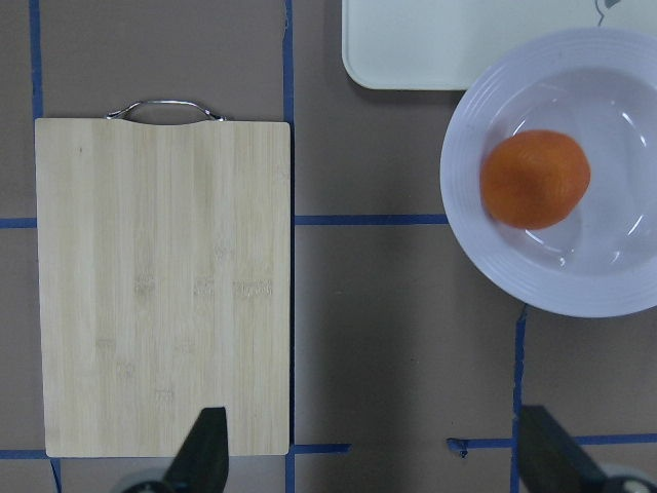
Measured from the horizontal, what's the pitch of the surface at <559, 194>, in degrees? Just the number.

21

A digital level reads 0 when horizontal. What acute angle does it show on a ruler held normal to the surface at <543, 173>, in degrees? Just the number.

84

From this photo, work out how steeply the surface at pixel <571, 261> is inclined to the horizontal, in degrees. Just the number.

49

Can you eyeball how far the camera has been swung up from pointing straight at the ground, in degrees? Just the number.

5

